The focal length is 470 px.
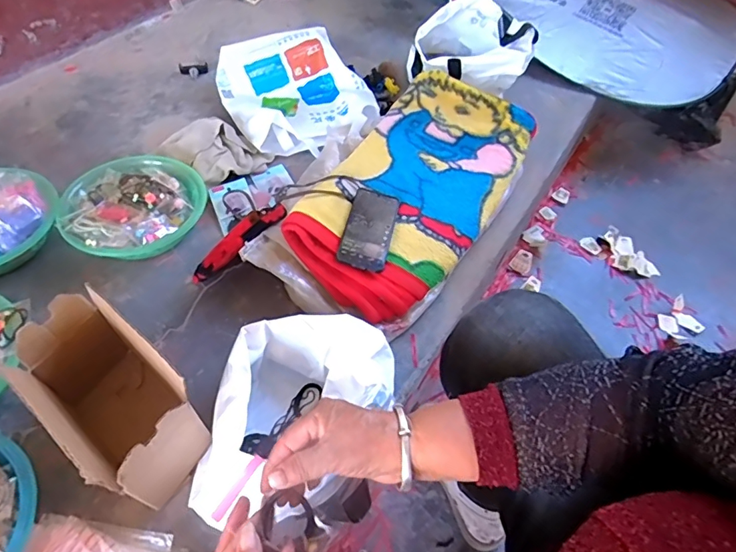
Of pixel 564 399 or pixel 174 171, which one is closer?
pixel 564 399

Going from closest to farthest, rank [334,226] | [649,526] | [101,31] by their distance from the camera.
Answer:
1. [649,526]
2. [334,226]
3. [101,31]

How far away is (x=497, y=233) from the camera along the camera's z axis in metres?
0.931

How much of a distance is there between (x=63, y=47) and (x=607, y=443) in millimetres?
1463

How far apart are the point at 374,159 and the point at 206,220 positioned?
340 mm

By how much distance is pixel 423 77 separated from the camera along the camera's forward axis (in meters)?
0.969

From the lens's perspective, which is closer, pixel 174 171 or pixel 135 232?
pixel 135 232

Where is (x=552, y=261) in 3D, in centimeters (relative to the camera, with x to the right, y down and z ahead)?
(44.3, -3.5, 114.6)

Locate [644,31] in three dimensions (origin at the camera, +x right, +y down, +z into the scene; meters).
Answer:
(0.827, -0.732, 1.412)

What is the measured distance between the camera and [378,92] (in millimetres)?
1196

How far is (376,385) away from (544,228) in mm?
764

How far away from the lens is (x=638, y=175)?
4.539 ft

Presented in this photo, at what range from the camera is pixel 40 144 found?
100.0cm

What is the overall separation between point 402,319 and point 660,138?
47.72 inches

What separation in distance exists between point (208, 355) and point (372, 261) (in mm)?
291

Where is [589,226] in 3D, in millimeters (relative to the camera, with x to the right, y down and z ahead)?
(573, -130, 1236)

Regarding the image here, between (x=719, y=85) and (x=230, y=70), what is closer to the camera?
(x=230, y=70)

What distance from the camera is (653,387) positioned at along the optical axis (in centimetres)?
35.1

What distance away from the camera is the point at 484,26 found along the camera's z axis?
3.772ft

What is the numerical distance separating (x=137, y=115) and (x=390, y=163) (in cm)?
63.1

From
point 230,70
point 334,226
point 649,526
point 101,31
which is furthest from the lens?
point 101,31

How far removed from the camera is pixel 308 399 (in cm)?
69.8

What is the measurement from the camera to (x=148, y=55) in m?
1.250
